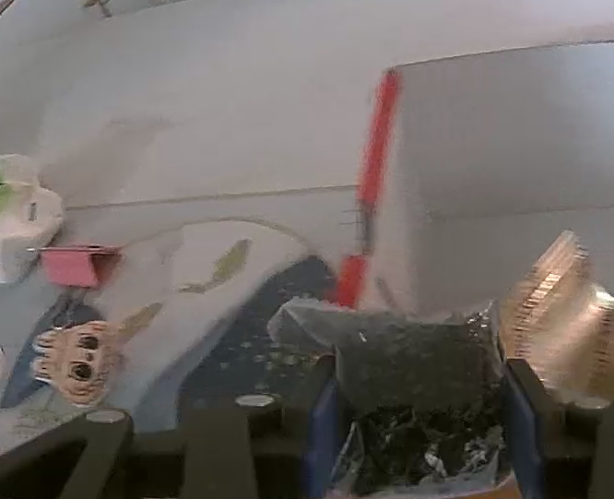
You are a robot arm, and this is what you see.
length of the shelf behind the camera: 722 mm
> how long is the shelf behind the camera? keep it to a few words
722 mm
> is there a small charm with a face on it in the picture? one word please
yes
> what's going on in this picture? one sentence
a gripper is around a clear packet with dark contents, over a pale surface with a red stick-like item, a shiny gold wrapper and a little charm with a face nearby.
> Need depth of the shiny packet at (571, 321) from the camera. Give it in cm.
~25.6 cm
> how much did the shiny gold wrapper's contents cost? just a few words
can't tell from the photo
